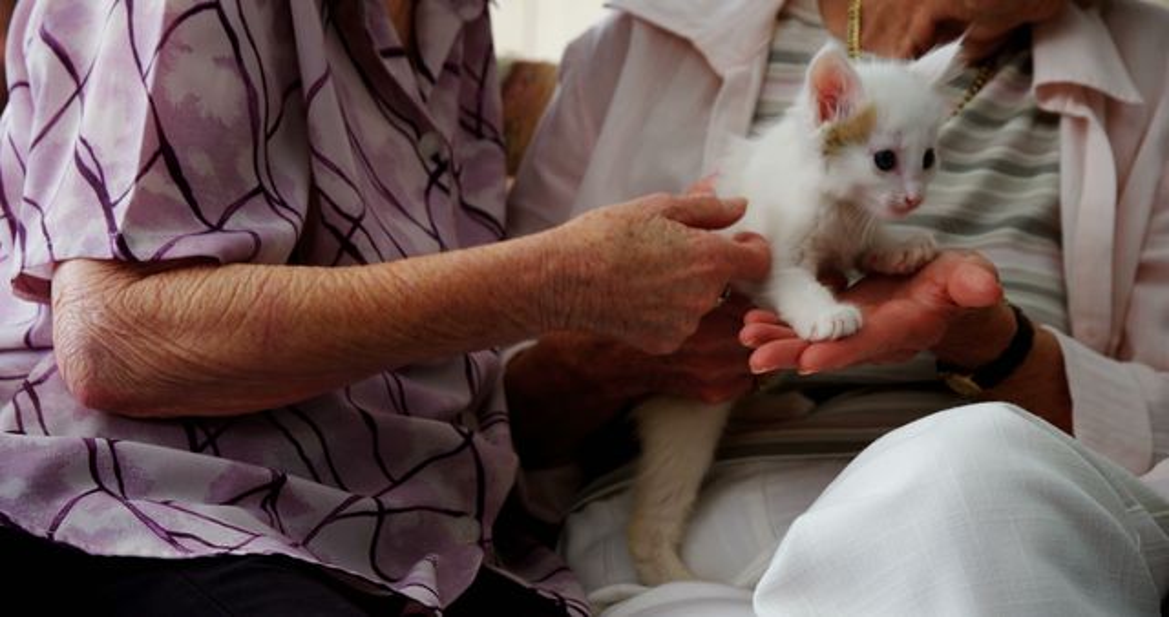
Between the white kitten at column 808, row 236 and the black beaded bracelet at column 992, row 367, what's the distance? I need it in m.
0.135 meters.

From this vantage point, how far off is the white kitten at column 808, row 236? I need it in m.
0.888 meters.

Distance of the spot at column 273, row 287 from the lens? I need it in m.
0.791 meters.

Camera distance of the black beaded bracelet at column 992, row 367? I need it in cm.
95.2 centimeters.

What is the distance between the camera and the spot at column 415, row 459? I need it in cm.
88.6 centimeters.

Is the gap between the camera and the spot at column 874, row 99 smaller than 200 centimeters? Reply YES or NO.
YES.

